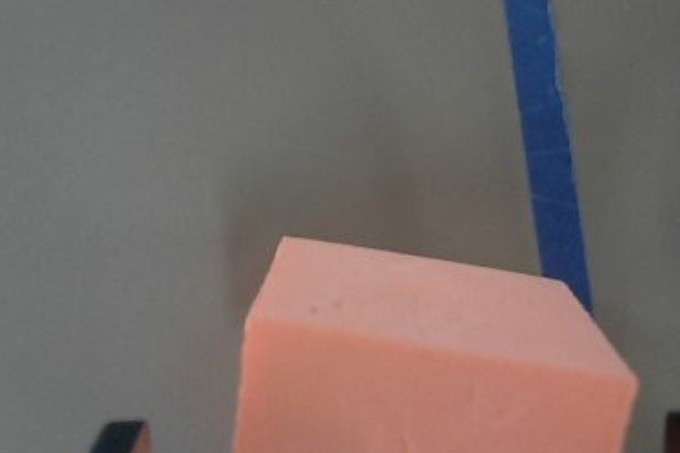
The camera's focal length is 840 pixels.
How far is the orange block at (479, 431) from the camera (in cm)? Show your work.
Real size ≈ 5.8 cm
Opposite edges: (240, 399), (621, 450)
Apparent size = sqrt((621 - 240)^2 + (450 - 399)^2) = 384 px
Distance from the camera = focal length * real size / apparent size = 840 * 5.8 / 384 = 12.7 cm
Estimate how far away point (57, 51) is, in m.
0.188
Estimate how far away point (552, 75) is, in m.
0.182
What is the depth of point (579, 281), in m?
0.186
